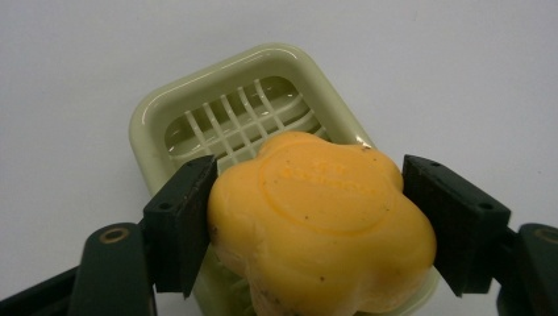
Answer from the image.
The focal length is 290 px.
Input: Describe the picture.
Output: A gripper with dark fingers holds a yellow, flower-shaped bar of soap over a pale green slatted dish on a plain pale surface.
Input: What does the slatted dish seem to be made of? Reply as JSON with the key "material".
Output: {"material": "plastic"}
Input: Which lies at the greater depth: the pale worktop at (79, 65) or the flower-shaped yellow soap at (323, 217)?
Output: pale worktop
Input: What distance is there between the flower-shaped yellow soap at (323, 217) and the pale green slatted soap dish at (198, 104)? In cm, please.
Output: 8.8
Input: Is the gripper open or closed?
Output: The gripper is closed around an object, with its fingers held apart by it.
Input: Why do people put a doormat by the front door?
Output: People use a doormat to wipe dirt and moisture off their shoes before going inside.
